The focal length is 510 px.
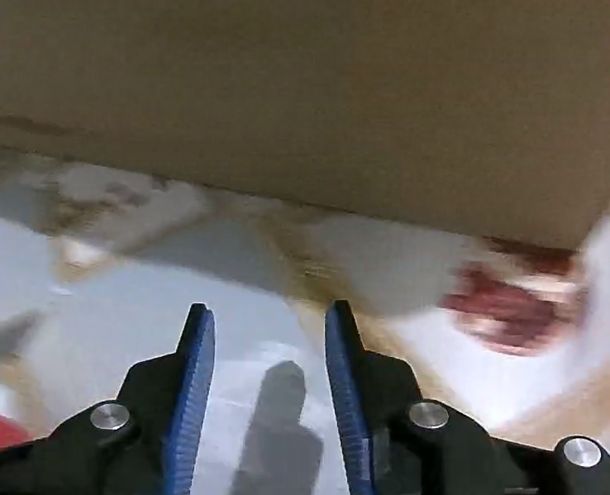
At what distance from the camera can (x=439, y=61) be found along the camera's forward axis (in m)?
0.110

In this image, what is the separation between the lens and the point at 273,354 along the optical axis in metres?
0.149

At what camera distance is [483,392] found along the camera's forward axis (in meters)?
0.136

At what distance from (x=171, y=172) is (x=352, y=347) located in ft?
0.364

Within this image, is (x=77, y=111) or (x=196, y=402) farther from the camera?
(x=77, y=111)

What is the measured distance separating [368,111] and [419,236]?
54 millimetres

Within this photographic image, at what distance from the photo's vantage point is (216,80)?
0.136 metres

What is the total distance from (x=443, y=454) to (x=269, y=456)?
0.070m

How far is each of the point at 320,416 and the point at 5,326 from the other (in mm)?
115

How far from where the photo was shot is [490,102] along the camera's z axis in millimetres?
115

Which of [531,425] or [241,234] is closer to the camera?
[531,425]

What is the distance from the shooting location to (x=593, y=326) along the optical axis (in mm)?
140

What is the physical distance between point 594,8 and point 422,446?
9.1 cm

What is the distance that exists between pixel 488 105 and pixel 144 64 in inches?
3.84

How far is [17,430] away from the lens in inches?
5.41

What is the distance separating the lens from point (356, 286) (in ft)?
0.523

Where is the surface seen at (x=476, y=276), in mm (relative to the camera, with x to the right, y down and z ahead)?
(55, 10, 157)

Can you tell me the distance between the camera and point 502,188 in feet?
0.458

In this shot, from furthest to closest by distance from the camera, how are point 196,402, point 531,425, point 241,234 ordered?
point 241,234, point 531,425, point 196,402

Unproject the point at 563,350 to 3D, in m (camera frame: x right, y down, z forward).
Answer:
(0.078, 0.033, 0.138)

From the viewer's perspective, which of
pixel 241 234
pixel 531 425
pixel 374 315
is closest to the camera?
pixel 531 425

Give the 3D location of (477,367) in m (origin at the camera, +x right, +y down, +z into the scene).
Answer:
(0.050, 0.036, 0.140)

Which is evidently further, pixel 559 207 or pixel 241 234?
pixel 241 234
